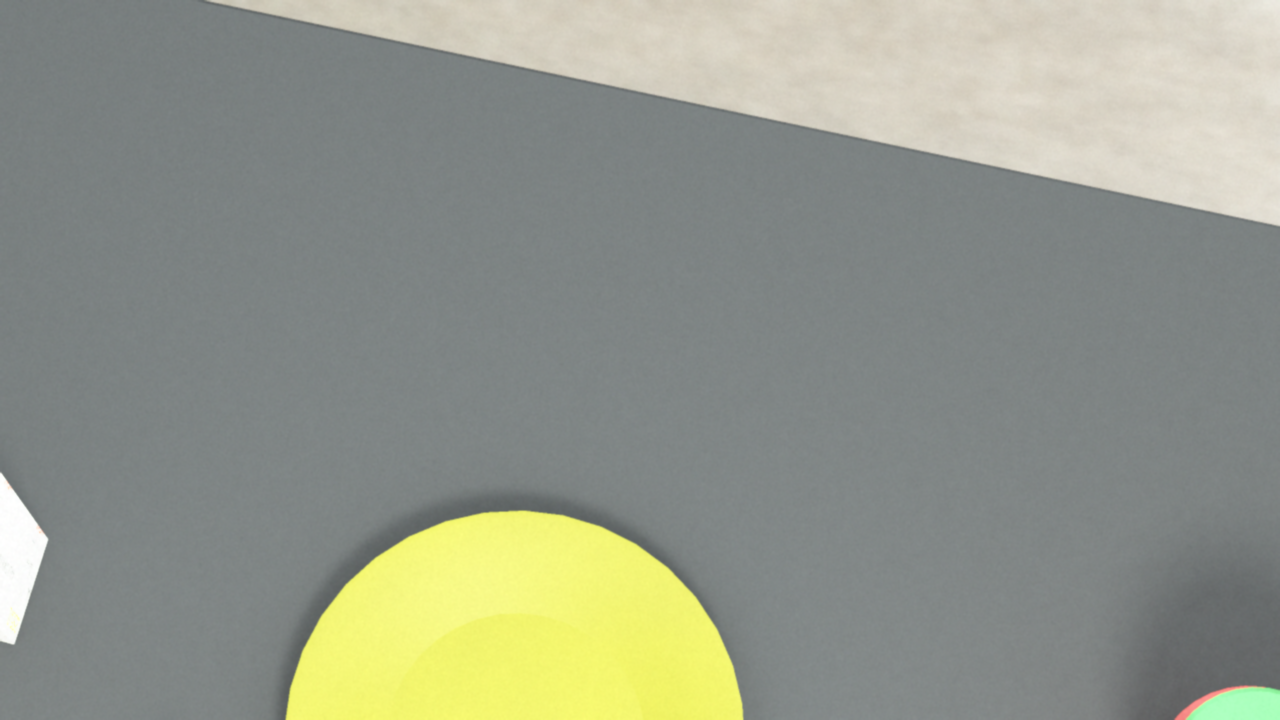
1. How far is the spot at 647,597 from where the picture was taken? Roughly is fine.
Around 175 cm.
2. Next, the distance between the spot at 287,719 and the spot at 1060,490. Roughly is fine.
Around 36 cm.
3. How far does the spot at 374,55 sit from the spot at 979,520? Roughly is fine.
Around 35 cm.
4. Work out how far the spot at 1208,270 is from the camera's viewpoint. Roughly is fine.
Around 180 cm.
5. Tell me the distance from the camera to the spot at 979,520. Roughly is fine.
Around 177 cm.
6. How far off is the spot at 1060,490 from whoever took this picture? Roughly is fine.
Around 178 cm.
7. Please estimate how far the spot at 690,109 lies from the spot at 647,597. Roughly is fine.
Around 23 cm.
